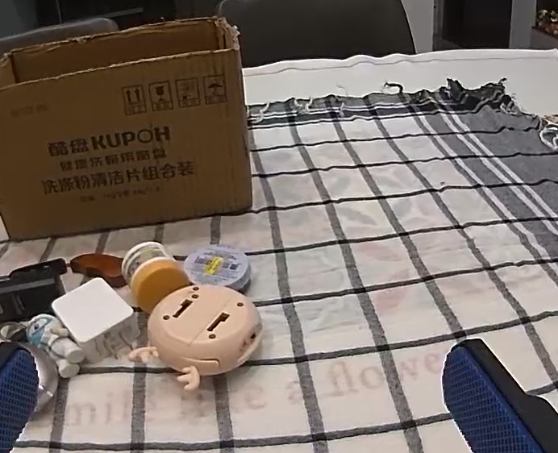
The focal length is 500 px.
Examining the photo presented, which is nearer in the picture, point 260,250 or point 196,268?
point 196,268

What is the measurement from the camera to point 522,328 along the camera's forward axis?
12.50 inches

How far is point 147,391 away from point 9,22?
1.694 meters

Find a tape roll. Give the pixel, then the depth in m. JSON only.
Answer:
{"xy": [151, 272], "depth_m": 0.327}

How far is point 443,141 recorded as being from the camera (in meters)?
0.553

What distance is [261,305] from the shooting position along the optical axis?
355mm

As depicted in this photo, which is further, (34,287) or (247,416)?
(34,287)

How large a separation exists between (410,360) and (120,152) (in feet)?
0.896

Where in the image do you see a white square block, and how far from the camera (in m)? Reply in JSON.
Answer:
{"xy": [91, 312], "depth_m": 0.321}

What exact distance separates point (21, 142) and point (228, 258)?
0.197 meters

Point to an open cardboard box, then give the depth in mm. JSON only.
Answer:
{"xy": [114, 131], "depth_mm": 377}

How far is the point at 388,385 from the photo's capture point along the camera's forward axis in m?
0.291

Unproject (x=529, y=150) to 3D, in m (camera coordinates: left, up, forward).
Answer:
(-0.294, 0.085, 0.524)

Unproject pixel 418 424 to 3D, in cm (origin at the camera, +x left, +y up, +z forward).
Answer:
(-8.3, -11.5, 26.7)

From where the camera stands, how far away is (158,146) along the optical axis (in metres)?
0.393

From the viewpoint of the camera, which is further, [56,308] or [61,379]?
[56,308]

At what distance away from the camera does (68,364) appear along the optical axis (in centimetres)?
29.4

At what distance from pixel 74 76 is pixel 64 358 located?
209mm

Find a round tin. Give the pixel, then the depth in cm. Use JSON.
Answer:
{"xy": [218, 270], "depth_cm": 36.0}

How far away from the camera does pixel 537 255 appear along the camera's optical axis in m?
0.380

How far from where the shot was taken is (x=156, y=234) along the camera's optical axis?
429 mm
